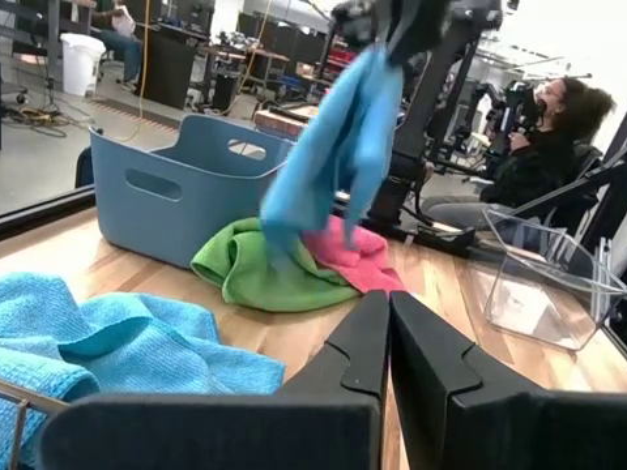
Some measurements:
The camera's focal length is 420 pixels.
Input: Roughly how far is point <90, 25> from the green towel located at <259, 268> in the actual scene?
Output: 591.6 centimeters
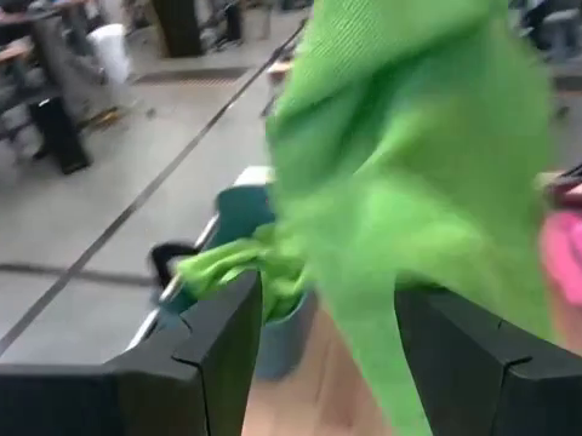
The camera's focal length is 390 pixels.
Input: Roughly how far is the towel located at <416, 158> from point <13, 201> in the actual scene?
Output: 337.3 centimeters
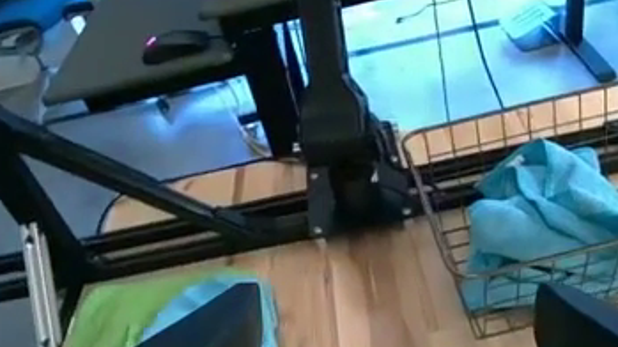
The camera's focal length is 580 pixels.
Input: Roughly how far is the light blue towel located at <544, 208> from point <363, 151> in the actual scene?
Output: 20.3 centimeters
